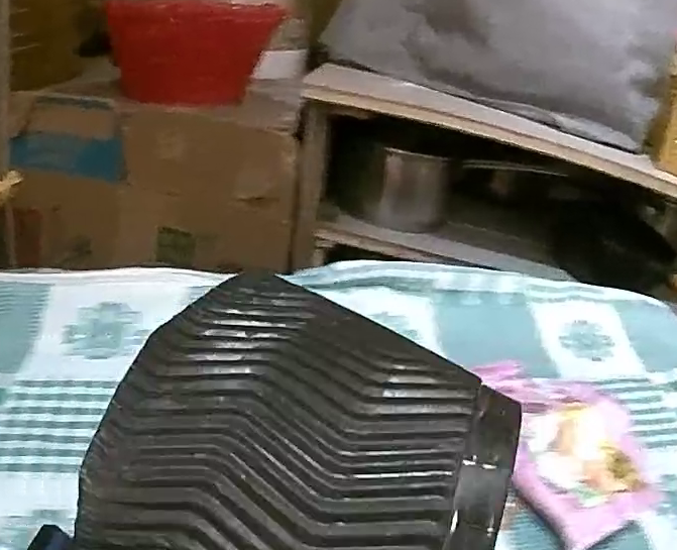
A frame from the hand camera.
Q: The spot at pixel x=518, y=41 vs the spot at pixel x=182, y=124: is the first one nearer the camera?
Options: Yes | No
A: No
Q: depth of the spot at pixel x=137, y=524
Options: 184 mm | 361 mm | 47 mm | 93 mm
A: 93 mm
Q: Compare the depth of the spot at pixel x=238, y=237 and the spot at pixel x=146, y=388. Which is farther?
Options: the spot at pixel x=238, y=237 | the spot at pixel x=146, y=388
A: the spot at pixel x=238, y=237
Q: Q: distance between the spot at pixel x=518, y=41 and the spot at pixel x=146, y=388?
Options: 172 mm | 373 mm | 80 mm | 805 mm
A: 805 mm
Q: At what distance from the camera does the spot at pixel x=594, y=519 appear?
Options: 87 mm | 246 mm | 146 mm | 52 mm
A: 246 mm
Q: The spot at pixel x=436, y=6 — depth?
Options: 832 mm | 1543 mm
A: 832 mm
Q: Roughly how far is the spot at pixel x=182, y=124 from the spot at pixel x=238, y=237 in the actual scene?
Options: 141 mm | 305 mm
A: 141 mm
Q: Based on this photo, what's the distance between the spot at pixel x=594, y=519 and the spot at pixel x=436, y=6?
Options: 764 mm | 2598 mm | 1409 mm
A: 764 mm
